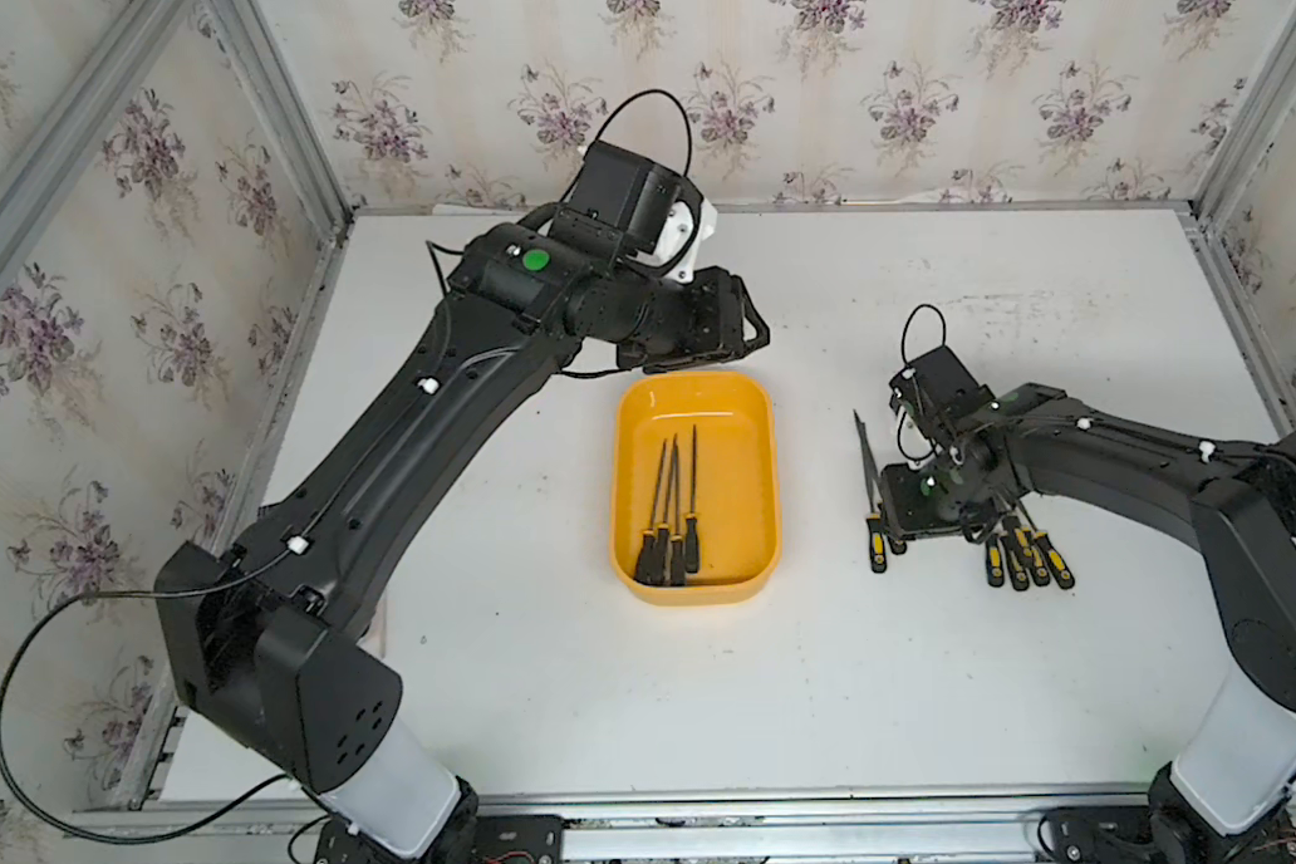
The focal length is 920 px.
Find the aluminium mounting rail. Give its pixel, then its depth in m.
(922, 860), 0.764 m
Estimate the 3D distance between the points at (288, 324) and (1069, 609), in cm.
96.9
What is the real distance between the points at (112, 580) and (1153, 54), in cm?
123.6
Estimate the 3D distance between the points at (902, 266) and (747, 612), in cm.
48.8
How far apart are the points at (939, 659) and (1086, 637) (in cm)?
14.8
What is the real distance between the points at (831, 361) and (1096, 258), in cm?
39.0
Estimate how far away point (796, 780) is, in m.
0.796
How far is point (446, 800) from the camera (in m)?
0.639
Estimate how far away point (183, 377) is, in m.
0.950
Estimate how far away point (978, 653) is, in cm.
86.3
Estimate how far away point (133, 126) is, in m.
0.878
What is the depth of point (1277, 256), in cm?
115.4
